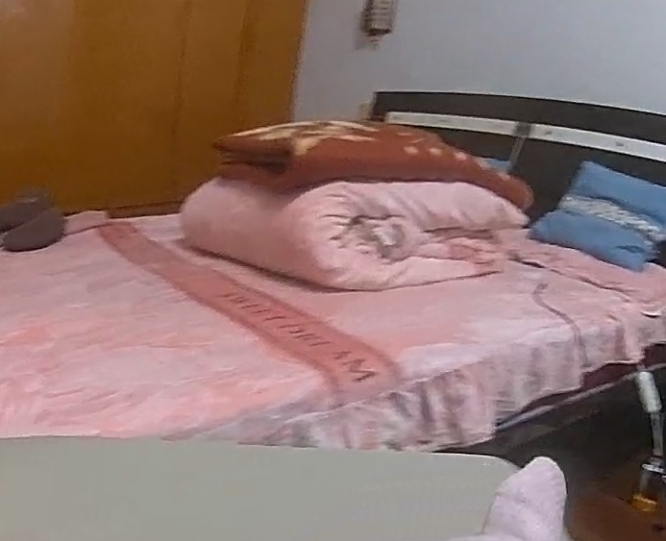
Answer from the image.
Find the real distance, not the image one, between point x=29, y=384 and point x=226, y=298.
Roughly 0.47 metres
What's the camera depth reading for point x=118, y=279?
Roughly 1.27 metres
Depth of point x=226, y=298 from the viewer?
Roughly 1.14 metres
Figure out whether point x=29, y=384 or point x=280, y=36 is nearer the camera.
Point x=29, y=384
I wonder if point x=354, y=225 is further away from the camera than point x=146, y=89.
No
